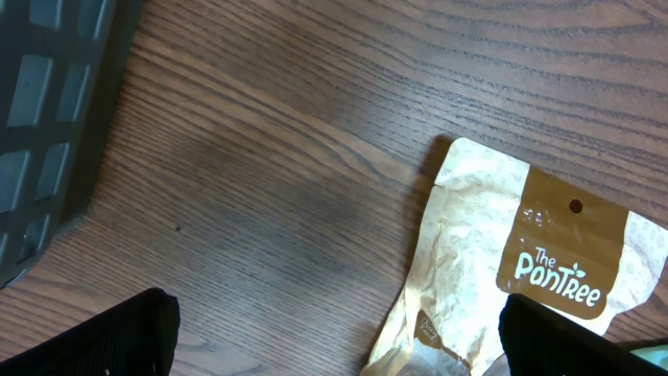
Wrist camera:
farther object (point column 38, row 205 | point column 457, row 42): Point column 457, row 42
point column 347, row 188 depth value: 20.2 centimeters
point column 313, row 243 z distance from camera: 20.9 centimeters
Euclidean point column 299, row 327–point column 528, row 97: 19.7 centimeters
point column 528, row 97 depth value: 18.9 centimeters
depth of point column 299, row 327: 22.2 centimeters
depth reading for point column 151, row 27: 18.6 centimeters
